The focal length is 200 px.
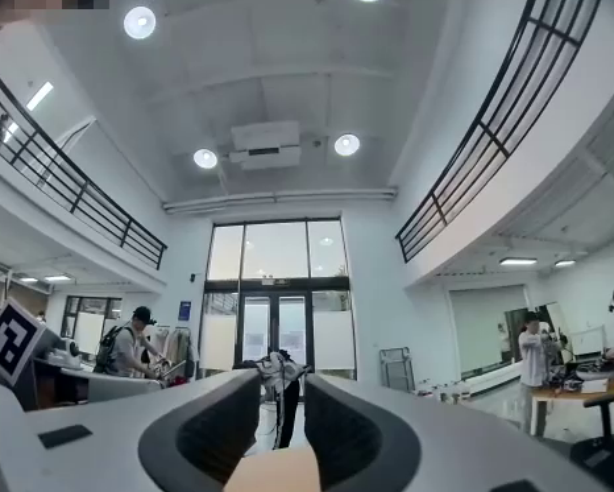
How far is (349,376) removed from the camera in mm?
3296

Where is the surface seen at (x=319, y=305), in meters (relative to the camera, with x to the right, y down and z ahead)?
(0.273, 1.214, 3.977)

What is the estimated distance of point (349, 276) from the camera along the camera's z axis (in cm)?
412.9

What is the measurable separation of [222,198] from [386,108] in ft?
13.37

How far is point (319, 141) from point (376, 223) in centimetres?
224.3

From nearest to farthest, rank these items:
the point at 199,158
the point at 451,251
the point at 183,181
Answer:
the point at 451,251, the point at 199,158, the point at 183,181

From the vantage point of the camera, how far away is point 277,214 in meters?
4.65

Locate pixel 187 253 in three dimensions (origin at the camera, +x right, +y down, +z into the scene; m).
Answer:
(-2.793, 0.121, 4.186)

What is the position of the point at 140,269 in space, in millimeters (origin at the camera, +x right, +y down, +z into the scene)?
(-3254, 365, 3095)

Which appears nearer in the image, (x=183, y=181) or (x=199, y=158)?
(x=199, y=158)

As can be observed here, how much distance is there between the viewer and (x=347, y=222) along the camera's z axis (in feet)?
15.33

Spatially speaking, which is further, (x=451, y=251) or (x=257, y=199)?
(x=257, y=199)

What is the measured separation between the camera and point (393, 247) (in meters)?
4.34

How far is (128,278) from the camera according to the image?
2.85 m

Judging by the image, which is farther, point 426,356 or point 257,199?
point 257,199

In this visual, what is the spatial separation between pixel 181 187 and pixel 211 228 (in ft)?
5.47

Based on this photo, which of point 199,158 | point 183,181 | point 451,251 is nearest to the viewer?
point 451,251

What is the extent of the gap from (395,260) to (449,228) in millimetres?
1720

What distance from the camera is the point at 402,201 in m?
4.32

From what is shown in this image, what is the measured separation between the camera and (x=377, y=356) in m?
3.29

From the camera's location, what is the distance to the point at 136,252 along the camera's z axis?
3242mm

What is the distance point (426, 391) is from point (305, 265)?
3473mm

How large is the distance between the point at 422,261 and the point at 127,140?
6.15 metres
